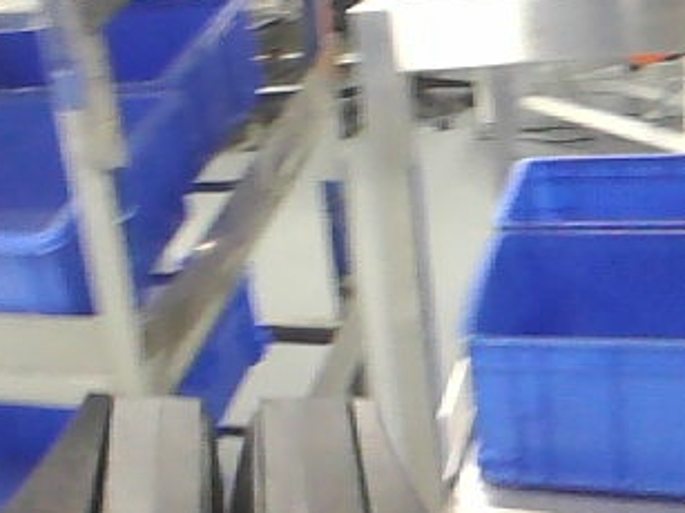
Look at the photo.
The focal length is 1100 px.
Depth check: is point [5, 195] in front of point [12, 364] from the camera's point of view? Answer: no
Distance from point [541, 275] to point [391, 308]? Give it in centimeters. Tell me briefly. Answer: Estimated: 40.4 cm.
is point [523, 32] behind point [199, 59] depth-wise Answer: no
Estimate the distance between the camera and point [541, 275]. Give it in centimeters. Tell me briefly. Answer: 138.9 cm or so.
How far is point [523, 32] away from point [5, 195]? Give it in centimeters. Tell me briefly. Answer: Best guess: 83.5 cm.
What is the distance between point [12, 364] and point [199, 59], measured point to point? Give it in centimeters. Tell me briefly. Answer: About 50.8 cm, straight-line.
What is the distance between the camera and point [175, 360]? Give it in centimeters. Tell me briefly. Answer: Approximately 117.6 cm.
